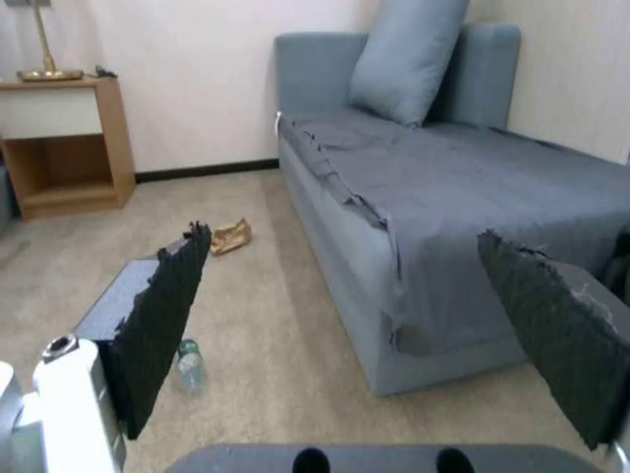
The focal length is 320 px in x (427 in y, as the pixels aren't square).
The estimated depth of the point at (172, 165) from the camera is 72 inches.
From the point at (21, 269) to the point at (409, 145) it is 54 inches.
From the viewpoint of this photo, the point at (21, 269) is 44 inches away.
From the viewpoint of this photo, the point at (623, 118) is 33 inches away.
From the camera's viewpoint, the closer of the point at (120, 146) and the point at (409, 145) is the point at (409, 145).
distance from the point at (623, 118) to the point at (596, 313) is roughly 44 inches
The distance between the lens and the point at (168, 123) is 69 inches.
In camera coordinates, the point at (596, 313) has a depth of 3 inches.
